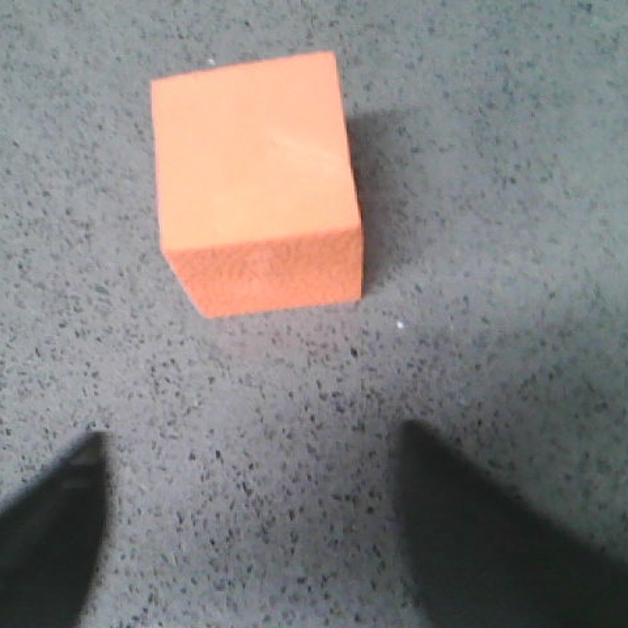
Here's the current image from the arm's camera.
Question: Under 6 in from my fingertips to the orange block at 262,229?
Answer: Yes.

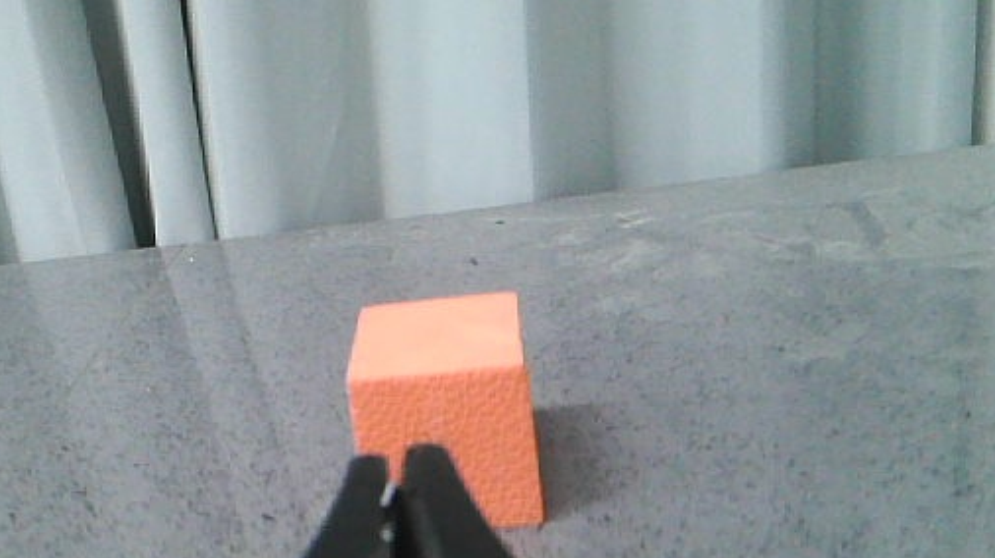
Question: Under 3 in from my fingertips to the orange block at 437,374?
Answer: No.

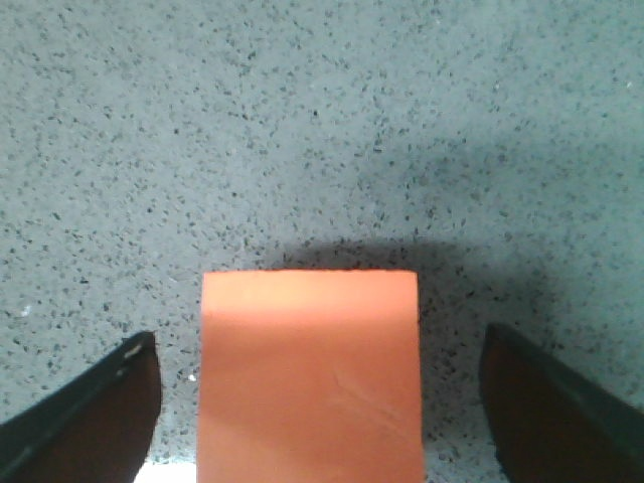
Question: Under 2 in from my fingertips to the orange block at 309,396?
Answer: Yes.

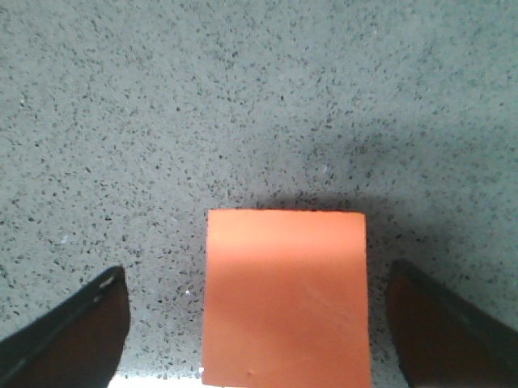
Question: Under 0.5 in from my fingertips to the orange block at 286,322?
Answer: No.

